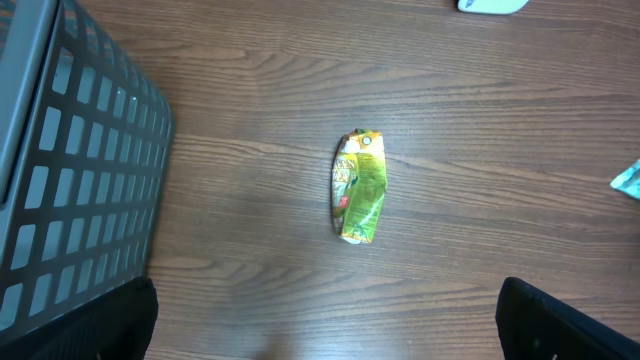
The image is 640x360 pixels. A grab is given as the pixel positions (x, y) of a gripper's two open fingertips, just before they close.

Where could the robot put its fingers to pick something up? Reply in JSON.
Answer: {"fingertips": [[329, 180], [387, 196]]}

